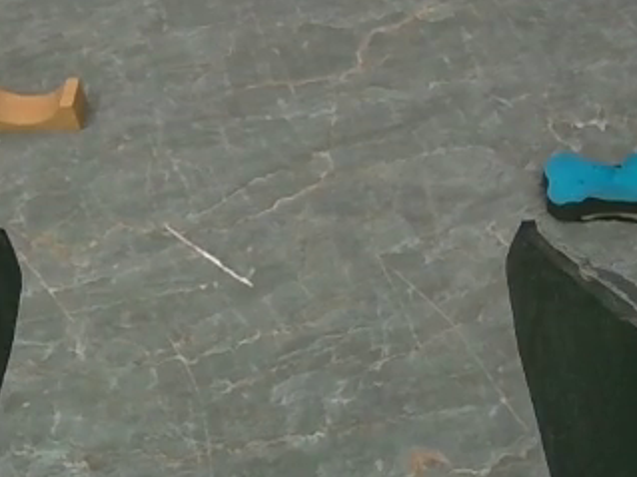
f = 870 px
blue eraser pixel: (614,186)
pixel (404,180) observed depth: 21 inches
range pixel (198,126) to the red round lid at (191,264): no red round lid in this image
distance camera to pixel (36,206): 21 inches
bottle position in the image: bottle not found
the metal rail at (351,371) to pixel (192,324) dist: not in frame
